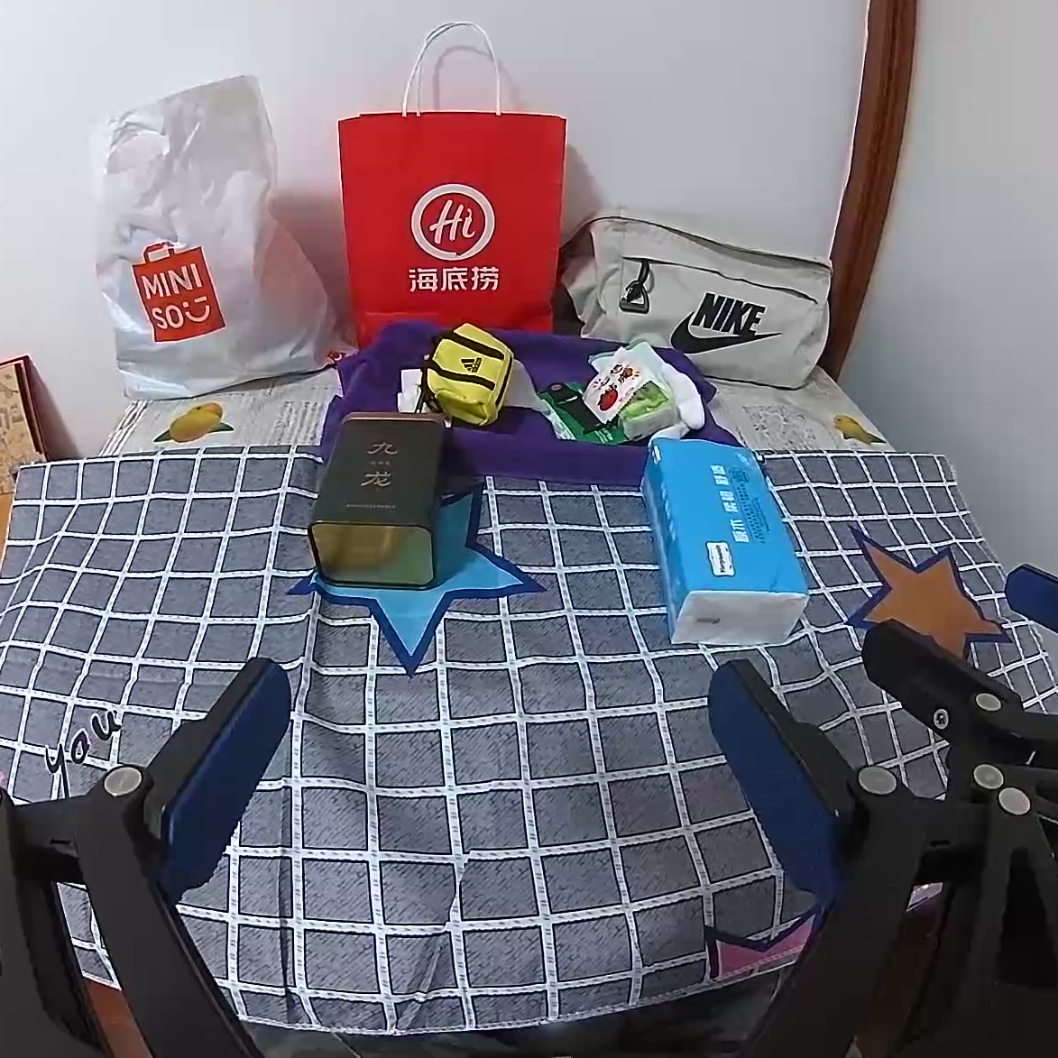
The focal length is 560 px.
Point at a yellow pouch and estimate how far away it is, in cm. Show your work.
Position in the image: (465, 367)
Edge pixels: (425, 359), (507, 387)
Size in the image = sqrt((507 - 425)^2 + (387 - 359)^2) = 87 px
Actual size ≈ 7.5 cm
Depth = focal length * actual size / size in the image = 560 * 7.5 / 87 = 48.3 cm
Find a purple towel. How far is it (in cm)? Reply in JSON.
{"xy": [520, 445], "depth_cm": 43.6}
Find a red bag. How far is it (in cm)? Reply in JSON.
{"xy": [451, 200], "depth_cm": 49.6}
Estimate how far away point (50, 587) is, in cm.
33.0
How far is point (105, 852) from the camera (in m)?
0.050
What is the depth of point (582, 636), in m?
0.346
